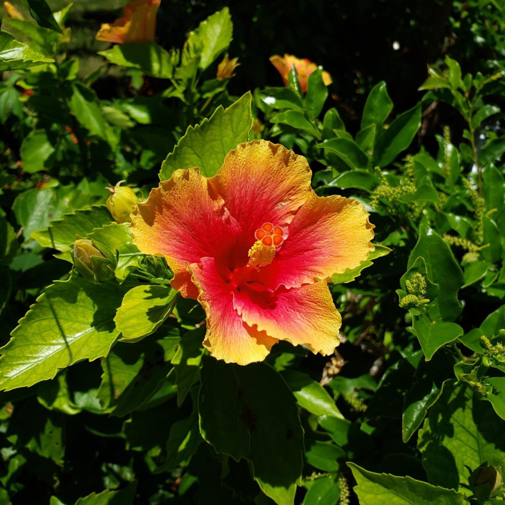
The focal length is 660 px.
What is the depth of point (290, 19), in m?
0.724
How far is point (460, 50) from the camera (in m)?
0.720
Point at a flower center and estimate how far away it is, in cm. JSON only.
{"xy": [260, 251], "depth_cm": 34.7}
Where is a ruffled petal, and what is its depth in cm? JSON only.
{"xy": [183, 225], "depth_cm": 34.2}
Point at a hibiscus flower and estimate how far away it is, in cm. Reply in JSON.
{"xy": [256, 249], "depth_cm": 34.8}
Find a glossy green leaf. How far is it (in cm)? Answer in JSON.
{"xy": [439, 273], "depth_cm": 36.9}
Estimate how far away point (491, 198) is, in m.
0.442
